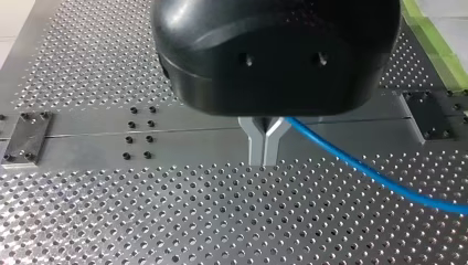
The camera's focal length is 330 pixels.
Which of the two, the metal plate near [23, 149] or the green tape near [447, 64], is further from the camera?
green tape
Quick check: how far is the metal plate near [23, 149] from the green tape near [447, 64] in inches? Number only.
28.6
